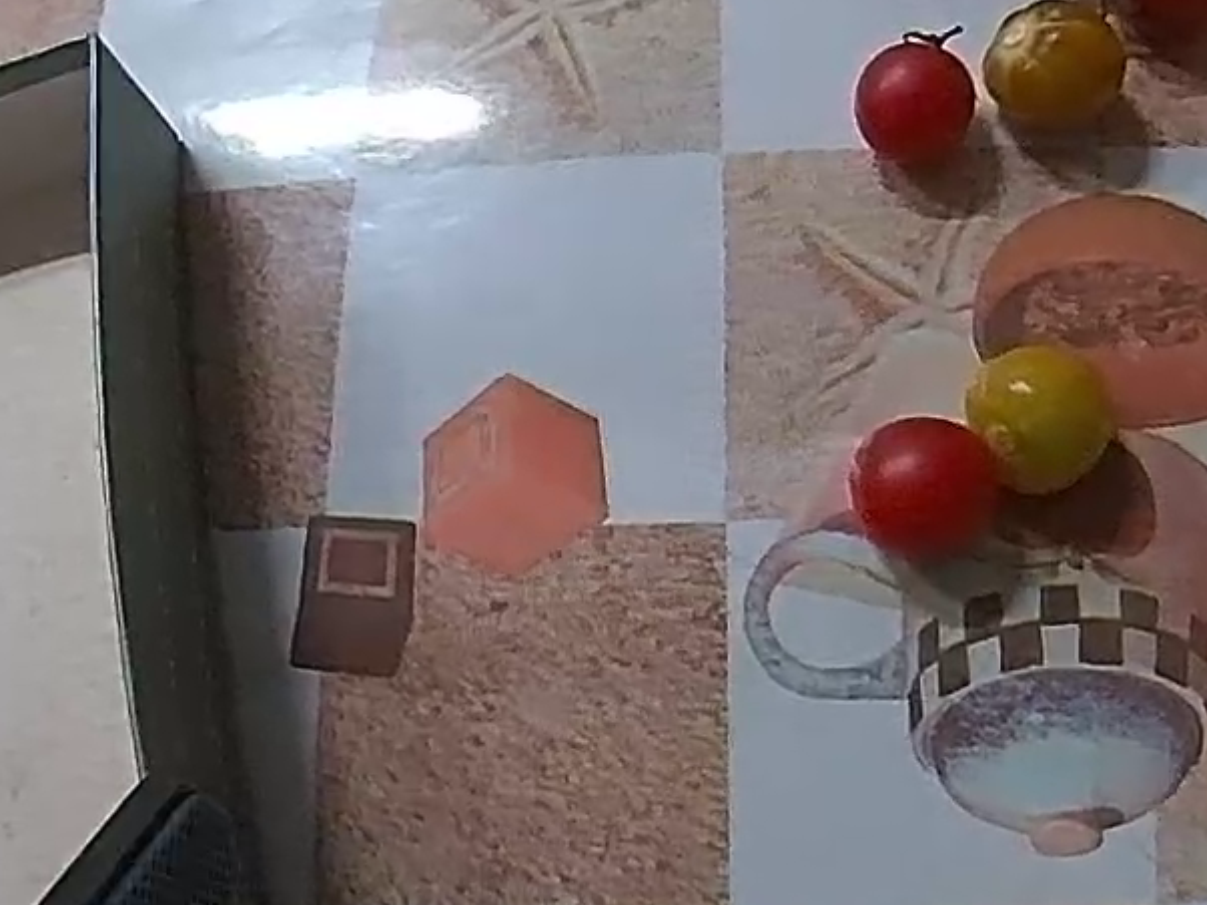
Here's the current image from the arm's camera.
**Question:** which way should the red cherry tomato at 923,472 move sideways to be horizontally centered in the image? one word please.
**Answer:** left

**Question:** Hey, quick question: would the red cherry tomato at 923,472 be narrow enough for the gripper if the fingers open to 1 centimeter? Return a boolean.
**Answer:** False

